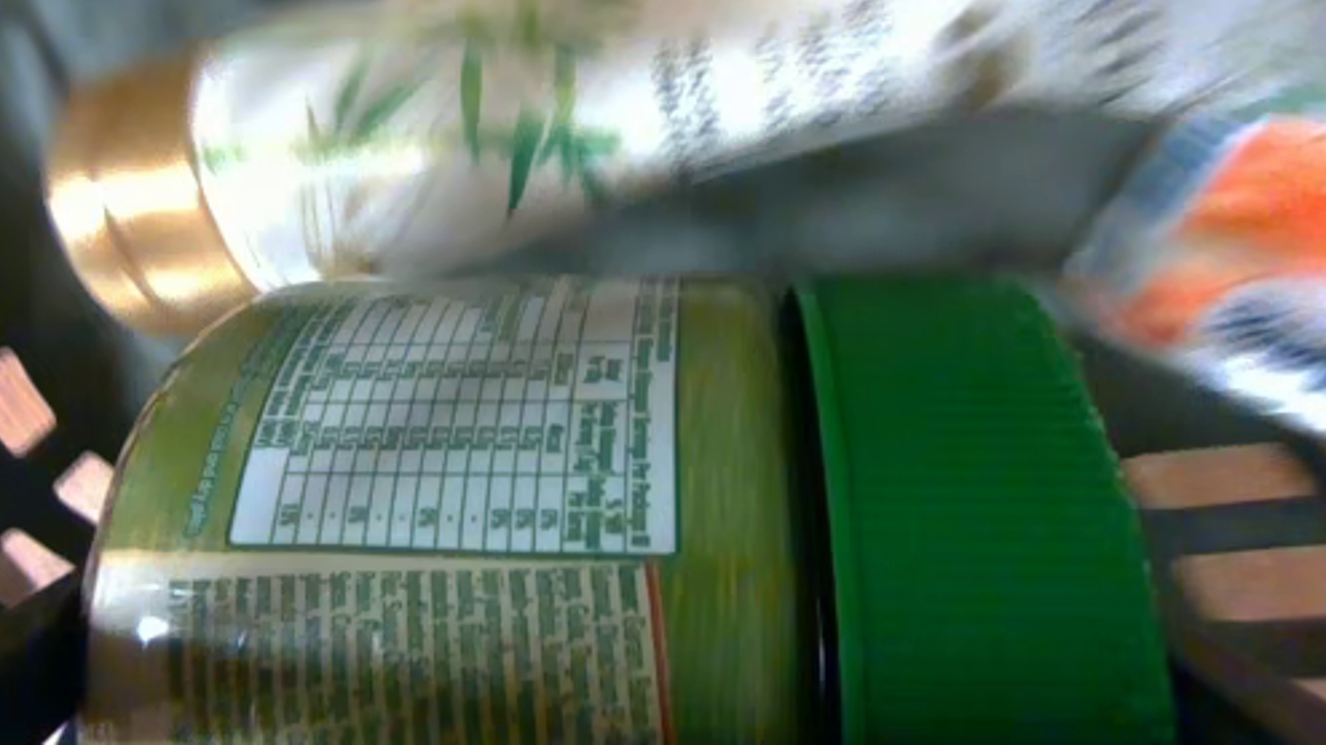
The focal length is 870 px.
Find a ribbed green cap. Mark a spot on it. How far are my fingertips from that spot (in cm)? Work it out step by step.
Where the fingertips would meet: pixel (578, 572), depth ≈ 9.5 cm
Ribbed green cap: pixel (992, 569), depth ≈ 6.4 cm
Forward = object depth − fingertip depth = 6.4 − 9.5 = -3.1 cm
Right of the fingertips ≈ 3.1 cm
Down from the fingertips ≈ -1.1 cm
Distance = √(forward² + right² + down²) = √((-3.1)² + 3.1² + (-1.1)²) = 4.5 cm
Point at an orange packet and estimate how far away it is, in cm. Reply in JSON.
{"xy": [1255, 266], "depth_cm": 14.5}
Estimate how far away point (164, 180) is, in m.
0.125
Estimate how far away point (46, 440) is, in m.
0.186
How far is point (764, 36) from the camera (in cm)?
10.9
